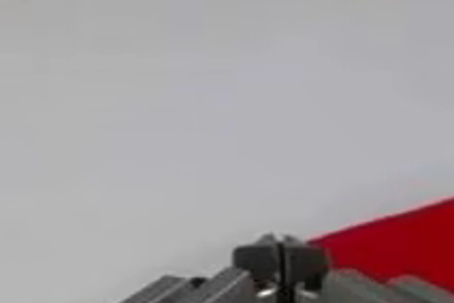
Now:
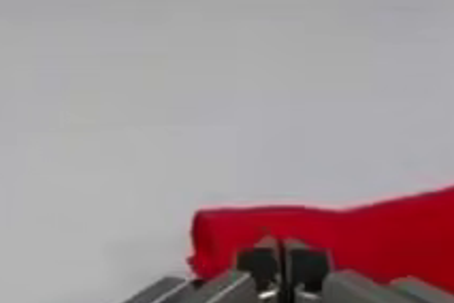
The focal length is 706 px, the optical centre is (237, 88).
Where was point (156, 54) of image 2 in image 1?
[317, 103]
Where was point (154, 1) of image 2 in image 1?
[298, 15]
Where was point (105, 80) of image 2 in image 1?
[251, 149]
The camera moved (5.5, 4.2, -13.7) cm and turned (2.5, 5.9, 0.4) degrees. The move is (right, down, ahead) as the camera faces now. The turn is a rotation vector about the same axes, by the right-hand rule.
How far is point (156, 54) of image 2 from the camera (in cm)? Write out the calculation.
In image 1: (317, 103)
Lens distortion: small
Without the rotation = (317, 103) rotated by (-2.5, -5.9, -0.4) degrees = (244, 133)
Shift in x = 244 − 156 = 88 px
Pixels from centre = 244 − 237 = 7 px
Depth = (focal length × move right − pixels from centre × move ahead) ÷ shift = (706 × 5.5 − 7 × (-13.7)) ÷ 88 = (3883 − (-95.9)) ÷ 88 = 3978.9 ÷ 88 = 45.2 cm
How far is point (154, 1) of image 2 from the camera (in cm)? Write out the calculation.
In image 1: (298, 15)
Lens distortion: small
Without the rotation = (298, 15) rotated by (-2.5, -5.9, -0.4) degrees = (225, 46)
Shift in x = 225 − 154 = 71 px
Pixels from centre = 225 − 237 = -12 px
Depth = (focal length × move right − pixels from centre × move ahead) ÷ shift = (706 × 5.5 − (-12) × (-13.7)) ÷ 71 = (3883 − 164.4) ÷ 71 = 3718.6 ÷ 71 = 52.4 cm
